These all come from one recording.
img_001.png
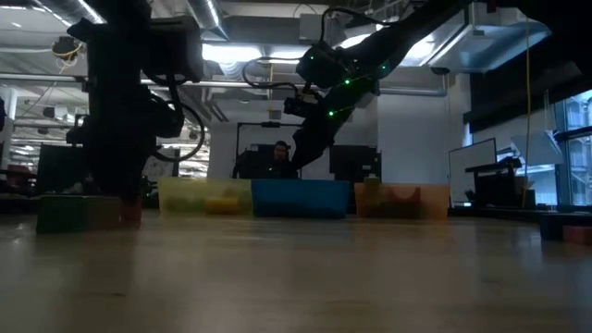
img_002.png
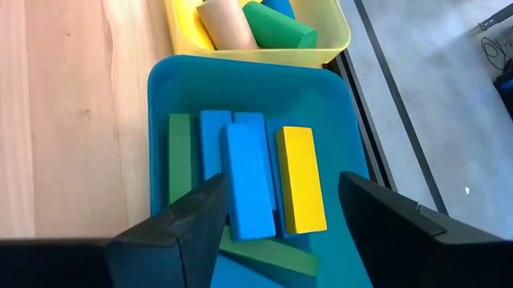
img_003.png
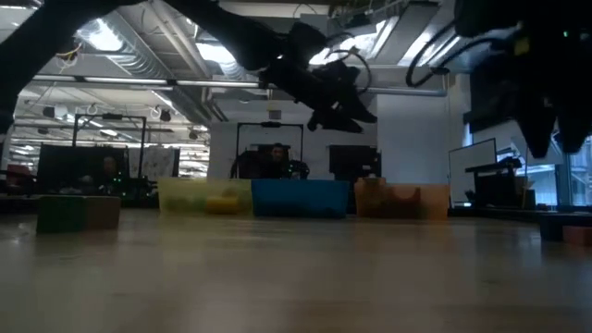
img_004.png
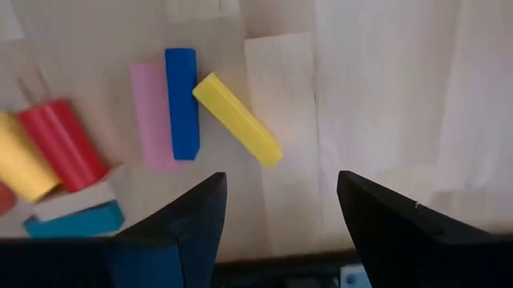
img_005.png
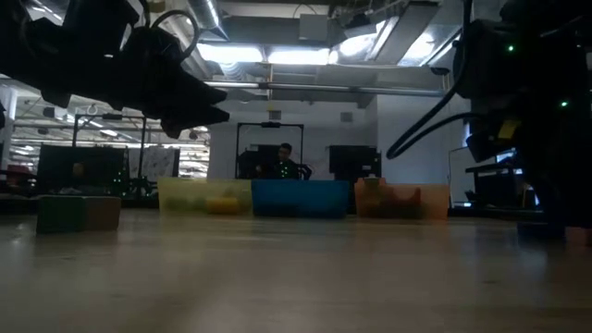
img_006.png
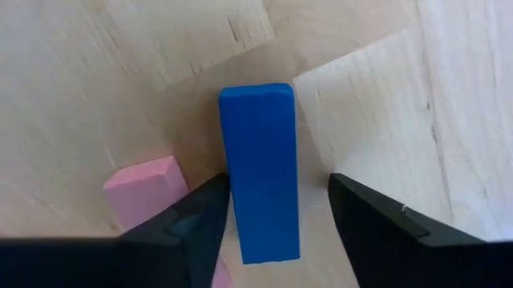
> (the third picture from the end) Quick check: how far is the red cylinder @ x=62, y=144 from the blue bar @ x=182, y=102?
0.086 m
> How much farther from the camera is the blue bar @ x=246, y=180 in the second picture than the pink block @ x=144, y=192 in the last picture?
0.080 m
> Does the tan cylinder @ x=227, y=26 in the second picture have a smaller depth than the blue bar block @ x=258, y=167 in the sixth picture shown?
No
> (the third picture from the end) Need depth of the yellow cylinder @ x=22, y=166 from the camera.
0.173 m
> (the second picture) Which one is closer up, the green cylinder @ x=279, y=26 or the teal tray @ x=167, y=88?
The teal tray
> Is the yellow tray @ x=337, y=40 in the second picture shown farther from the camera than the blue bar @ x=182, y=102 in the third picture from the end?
Yes
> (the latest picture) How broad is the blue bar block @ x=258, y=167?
0.022 m
